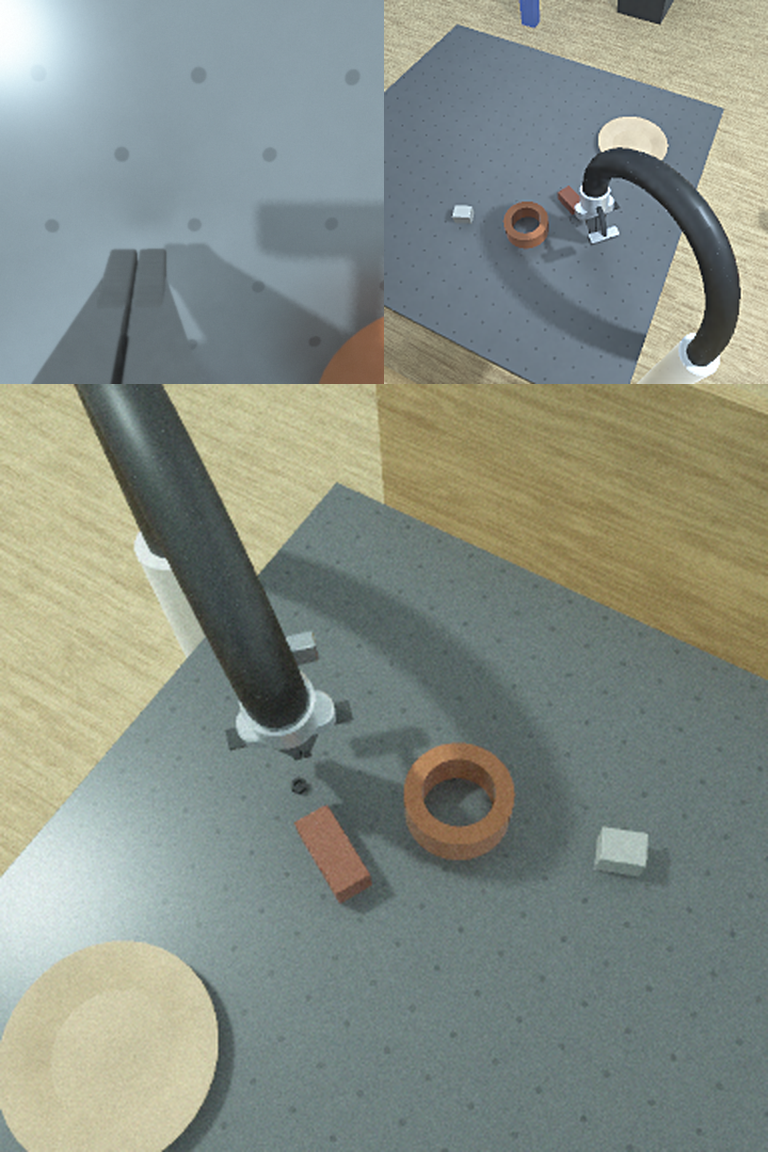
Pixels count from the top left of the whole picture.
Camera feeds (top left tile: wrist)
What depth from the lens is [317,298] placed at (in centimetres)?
15.0

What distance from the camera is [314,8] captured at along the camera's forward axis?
0.118m

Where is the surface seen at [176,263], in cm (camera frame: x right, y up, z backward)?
(-0.8, -3.5, -13.7)

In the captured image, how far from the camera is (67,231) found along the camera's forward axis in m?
0.127

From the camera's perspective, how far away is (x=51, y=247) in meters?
0.128

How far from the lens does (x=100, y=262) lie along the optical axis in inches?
5.19

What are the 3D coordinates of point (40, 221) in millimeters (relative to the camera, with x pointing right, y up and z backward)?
(-70, -13, -124)

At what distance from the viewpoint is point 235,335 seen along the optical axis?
150mm

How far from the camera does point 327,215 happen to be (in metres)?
0.140

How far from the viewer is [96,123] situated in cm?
11.8

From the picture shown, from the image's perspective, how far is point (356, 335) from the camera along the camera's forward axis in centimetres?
15.7

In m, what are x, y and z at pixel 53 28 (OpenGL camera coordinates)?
(-0.055, 0.064, -0.108)

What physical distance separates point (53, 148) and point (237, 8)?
9.4 cm
